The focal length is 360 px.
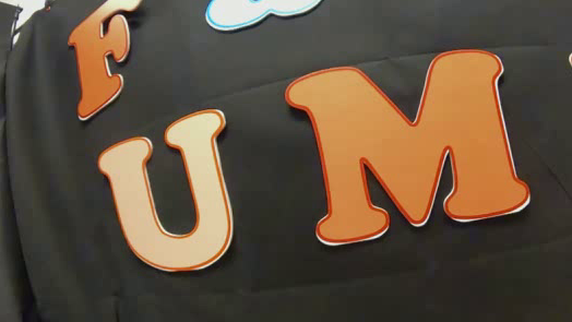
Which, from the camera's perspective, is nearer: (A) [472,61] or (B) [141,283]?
(A) [472,61]

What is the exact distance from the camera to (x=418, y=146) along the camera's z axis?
49.9 cm

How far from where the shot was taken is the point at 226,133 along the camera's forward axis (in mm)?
570

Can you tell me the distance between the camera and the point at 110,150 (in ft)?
2.066

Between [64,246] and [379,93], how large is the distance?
0.712 metres

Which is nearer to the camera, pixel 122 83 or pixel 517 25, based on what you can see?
pixel 517 25

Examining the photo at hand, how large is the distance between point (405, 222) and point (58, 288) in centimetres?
73.0

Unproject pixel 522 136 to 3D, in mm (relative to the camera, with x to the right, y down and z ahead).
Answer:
(366, -61, 457)

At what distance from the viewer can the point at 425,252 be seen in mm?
507

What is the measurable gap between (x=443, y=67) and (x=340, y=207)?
304 mm

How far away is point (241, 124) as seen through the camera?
0.565m

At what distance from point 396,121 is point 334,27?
0.207 metres

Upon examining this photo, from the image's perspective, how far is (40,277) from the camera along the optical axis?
0.608 m

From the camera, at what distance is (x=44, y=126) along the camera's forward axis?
0.683 meters

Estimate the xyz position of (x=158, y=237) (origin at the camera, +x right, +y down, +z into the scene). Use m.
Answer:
(-0.236, 0.152, 0.597)

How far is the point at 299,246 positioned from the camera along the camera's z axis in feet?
1.780

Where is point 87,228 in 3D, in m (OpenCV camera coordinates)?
(-0.424, 0.145, 0.646)

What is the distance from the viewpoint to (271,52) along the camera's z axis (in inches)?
22.18

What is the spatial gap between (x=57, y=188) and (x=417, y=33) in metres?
0.789

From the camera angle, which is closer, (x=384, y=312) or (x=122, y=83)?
(x=384, y=312)

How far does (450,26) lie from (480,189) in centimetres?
30.7
